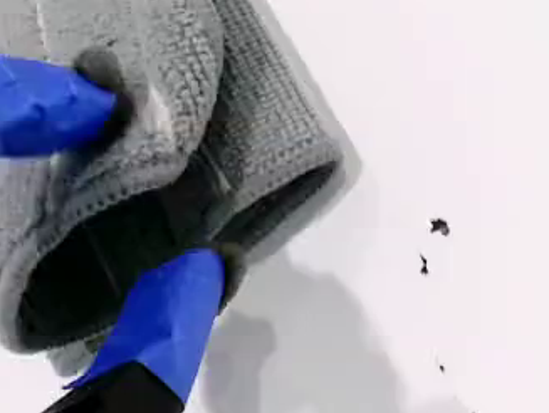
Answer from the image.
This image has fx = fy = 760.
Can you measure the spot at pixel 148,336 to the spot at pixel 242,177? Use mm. ~45 millimeters
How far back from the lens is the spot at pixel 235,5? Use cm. ~15.5 centimeters
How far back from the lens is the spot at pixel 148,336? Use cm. ~11.4 centimeters
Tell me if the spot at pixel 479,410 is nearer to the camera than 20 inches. Yes
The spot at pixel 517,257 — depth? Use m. ~0.153 meters
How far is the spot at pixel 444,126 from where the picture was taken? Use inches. ~6.3 inches
